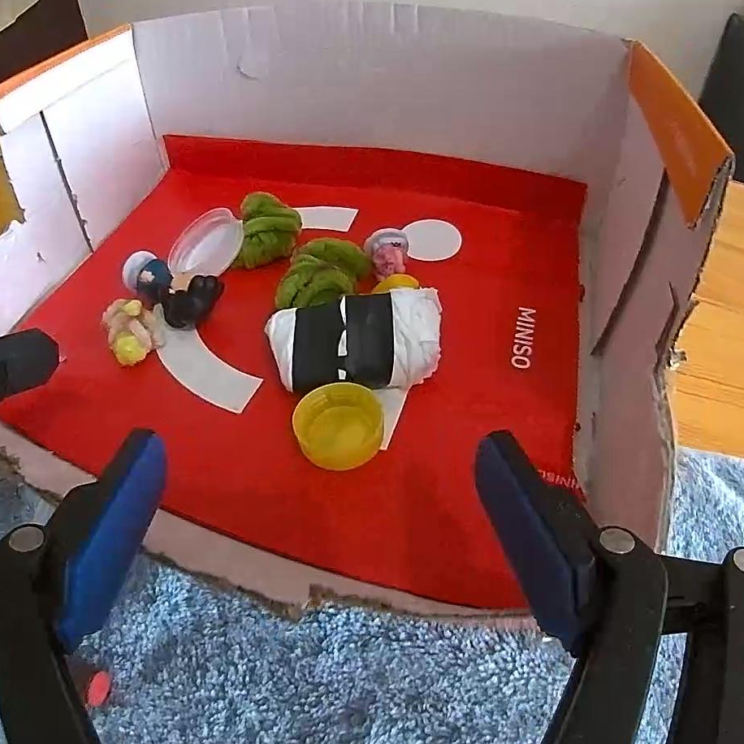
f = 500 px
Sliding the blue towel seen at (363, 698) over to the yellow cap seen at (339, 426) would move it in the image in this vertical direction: up.
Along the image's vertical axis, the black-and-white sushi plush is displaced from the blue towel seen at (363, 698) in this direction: up.
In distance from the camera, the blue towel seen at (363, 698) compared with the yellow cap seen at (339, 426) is closer.
